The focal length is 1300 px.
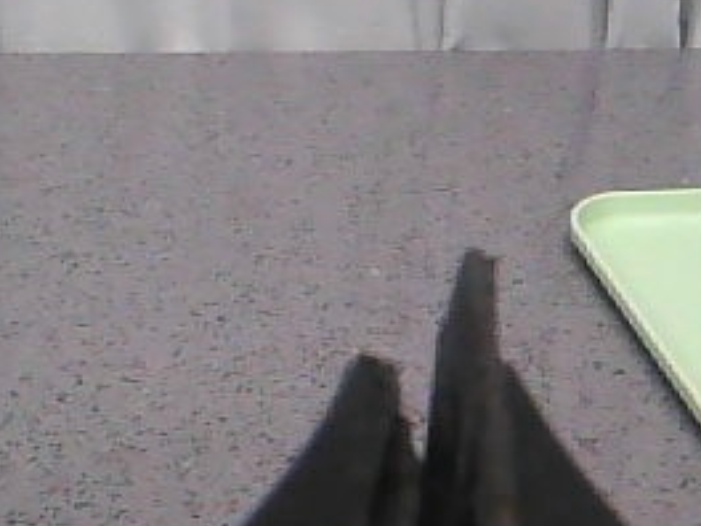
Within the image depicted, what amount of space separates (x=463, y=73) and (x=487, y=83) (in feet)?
0.074

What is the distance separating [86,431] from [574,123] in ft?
1.183

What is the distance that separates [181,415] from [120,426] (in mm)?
20

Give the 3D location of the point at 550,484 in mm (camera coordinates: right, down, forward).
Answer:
(15, 16, 95)

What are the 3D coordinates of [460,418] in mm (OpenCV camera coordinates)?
(10, 13, 113)

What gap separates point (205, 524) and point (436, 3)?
1.536ft

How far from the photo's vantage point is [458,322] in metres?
0.128

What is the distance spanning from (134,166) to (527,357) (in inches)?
9.15

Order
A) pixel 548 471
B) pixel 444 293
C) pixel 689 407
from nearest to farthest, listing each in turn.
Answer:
pixel 548 471 < pixel 689 407 < pixel 444 293

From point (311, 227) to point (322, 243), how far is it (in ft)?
0.057

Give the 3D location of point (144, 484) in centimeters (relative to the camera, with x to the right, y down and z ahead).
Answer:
(-6.3, 6.8, 41.9)

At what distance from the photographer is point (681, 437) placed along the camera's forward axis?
1.474ft

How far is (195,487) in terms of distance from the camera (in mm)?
418

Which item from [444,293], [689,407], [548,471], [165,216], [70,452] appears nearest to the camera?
[548,471]

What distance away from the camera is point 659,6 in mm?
821

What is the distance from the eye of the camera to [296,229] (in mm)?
577

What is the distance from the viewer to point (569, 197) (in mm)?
617

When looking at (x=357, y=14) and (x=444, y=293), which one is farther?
(x=357, y=14)

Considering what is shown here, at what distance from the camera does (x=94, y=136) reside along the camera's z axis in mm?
658

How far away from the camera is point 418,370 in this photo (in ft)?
1.579

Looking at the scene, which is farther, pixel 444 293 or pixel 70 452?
pixel 444 293

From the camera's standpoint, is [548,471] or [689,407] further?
[689,407]

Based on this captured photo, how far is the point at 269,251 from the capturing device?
0.558m
